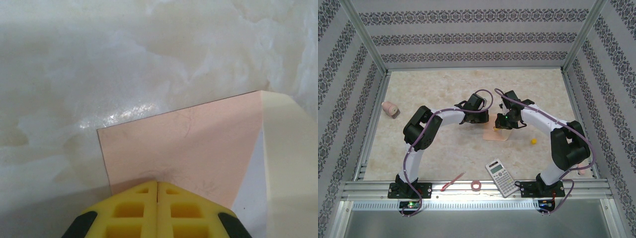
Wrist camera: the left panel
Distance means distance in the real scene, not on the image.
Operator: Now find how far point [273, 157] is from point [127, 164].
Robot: 114 millimetres
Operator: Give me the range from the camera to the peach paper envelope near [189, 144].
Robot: 104 millimetres
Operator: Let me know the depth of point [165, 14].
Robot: 98 millimetres
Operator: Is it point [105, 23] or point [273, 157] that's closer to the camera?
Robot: point [105, 23]
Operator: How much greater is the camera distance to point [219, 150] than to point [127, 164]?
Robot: 27 millimetres
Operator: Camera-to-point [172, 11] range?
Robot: 100 millimetres
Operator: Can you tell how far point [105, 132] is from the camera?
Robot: 83 millimetres
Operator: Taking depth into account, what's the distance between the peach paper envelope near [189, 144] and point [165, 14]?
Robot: 68 millimetres
